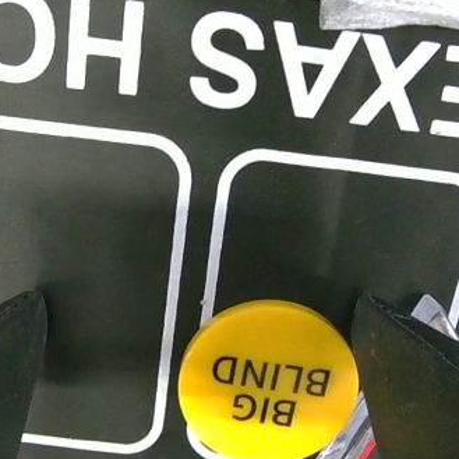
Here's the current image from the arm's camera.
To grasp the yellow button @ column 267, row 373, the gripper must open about 48 millimetres.
